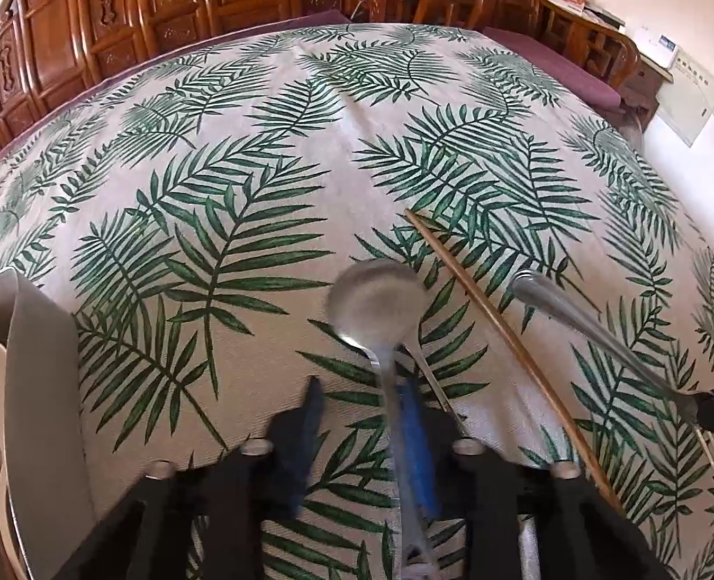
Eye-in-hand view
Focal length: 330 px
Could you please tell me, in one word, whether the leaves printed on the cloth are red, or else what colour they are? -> Green
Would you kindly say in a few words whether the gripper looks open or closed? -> Partly open
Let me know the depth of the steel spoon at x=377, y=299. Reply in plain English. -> The steel spoon at x=377, y=299 lies at roughly 5.5 in from the camera.
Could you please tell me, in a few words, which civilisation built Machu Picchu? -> The Inca
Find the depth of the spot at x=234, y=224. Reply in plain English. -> The estimated depth of the spot at x=234, y=224 from the camera is 6.7 in.
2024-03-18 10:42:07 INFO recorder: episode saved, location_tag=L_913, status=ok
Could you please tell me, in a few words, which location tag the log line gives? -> L_913
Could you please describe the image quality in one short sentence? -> The scene is evenly lit, but the gripper close to the camera is blurry.
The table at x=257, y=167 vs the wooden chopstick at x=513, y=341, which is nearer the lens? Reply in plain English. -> Of the table at x=257, y=167 and the wooden chopstick at x=513, y=341, the shallower in depth is the wooden chopstick.
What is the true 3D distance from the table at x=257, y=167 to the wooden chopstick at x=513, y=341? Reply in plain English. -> Taking depth into account, the table at x=257, y=167 and the wooden chopstick at x=513, y=341 are 7.2 in apart.
